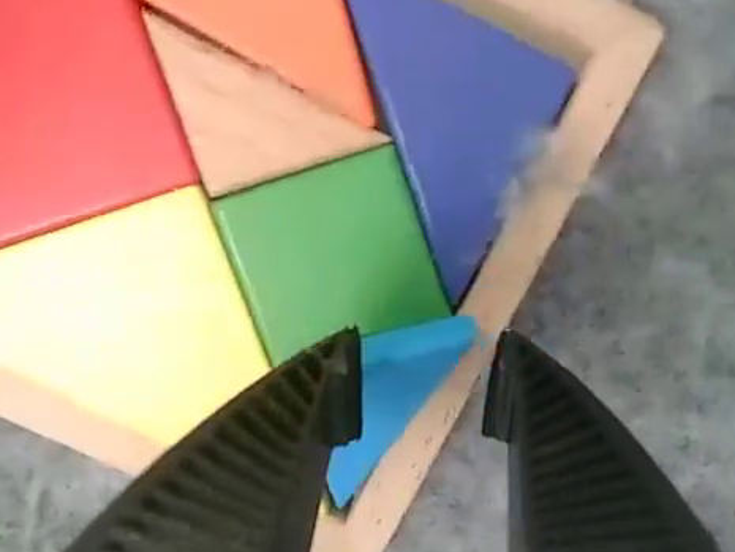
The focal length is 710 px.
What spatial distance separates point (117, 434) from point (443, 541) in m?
0.07

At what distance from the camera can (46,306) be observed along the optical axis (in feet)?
0.47

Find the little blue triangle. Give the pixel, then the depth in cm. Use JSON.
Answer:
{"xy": [388, 375], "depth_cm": 13.0}

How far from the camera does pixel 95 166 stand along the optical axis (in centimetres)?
13.8

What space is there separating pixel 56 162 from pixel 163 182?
21 mm

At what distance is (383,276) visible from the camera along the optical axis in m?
0.13

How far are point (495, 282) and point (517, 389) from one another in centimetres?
2.8

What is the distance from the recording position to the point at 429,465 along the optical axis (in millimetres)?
141

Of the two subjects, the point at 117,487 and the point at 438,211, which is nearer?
the point at 438,211

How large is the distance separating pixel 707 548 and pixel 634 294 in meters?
0.07

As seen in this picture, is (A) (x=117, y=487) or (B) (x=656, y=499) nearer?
(B) (x=656, y=499)

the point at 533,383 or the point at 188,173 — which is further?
the point at 188,173

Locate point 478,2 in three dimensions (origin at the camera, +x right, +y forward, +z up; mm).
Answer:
(20, 128, 50)

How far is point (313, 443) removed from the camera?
0.10 m

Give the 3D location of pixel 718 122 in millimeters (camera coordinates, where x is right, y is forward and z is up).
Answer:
(67, 131, 29)

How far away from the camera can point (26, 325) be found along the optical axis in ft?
0.47

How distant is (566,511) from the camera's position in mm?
87

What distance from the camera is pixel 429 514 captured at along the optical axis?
0.15 metres
